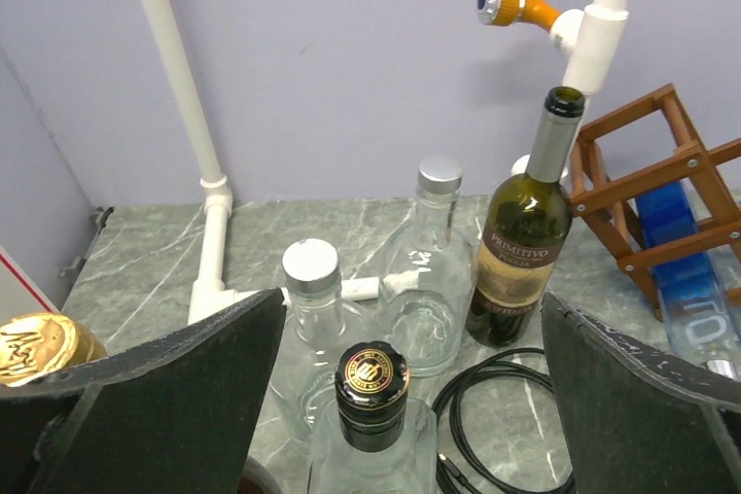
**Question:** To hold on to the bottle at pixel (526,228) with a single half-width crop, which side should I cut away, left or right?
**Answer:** Left.

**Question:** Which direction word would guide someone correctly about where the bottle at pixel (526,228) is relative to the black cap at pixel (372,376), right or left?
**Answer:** Right.

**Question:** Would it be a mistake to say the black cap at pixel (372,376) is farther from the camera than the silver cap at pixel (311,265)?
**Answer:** Yes.

